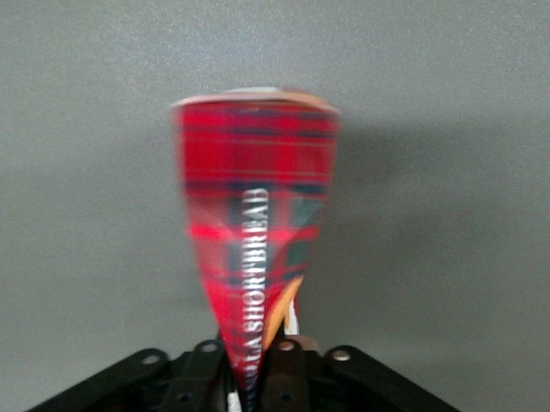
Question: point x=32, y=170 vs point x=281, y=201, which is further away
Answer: Point x=32, y=170

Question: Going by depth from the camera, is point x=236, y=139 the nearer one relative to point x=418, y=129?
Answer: Yep

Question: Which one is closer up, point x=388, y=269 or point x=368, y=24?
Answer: Point x=368, y=24

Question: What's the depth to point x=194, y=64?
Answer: 0.167 m

